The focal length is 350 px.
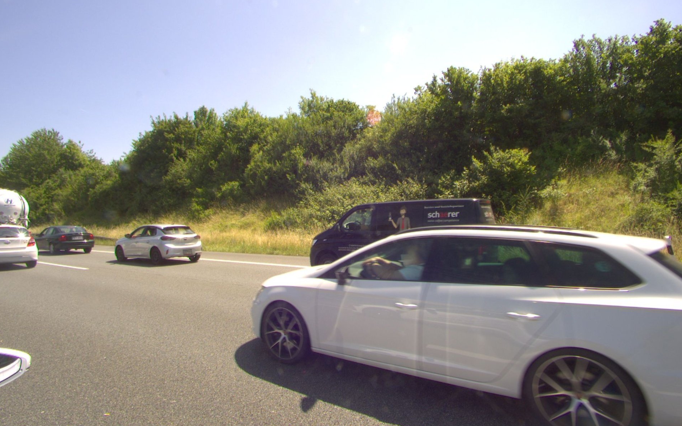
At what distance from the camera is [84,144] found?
59.9 m

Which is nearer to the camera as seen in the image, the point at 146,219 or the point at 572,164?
the point at 572,164

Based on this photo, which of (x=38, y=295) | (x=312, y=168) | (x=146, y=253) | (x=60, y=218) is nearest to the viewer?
(x=38, y=295)

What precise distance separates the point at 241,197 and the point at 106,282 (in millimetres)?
21074

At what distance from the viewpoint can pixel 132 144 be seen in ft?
126

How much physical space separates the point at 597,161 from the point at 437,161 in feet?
27.7

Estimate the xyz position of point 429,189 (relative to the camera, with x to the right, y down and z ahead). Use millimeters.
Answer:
(4894, -1261, 19449)

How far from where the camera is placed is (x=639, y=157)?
1678 cm

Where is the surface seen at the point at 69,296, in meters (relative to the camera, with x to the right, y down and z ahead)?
(-5.60, 1.65, 7.26)

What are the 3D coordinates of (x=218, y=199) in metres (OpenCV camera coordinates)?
(-10.79, -1.12, 30.99)

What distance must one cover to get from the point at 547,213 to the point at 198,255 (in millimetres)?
15468

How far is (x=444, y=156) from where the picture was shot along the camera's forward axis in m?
22.8

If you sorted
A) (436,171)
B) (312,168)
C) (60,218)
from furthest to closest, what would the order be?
(60,218) > (312,168) > (436,171)

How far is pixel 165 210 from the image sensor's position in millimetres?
33359

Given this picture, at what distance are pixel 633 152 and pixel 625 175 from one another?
2.04m

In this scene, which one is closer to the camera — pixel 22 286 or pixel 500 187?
pixel 22 286

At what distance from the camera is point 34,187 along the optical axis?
168 feet

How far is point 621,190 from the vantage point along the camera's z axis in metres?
16.0

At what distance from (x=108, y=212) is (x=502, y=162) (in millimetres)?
38538

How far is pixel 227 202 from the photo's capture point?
30.0 meters

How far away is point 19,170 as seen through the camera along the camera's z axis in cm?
5832

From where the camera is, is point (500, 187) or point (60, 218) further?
point (60, 218)

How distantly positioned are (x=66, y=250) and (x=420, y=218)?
2033cm
